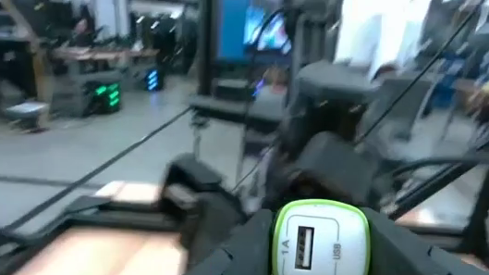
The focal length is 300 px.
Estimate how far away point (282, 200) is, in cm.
19.9
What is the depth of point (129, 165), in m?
2.872
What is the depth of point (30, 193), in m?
2.222
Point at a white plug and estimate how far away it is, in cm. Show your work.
Position in the image: (322, 234)
Opposite edges: (272, 250), (369, 250)
Size in the image = 369 - 272 = 97 px
Physical size ~ 2.8 cm
Distance from the camera = focal length * physical size / size in the image = 300 * 2.8 / 97 = 8.7 cm
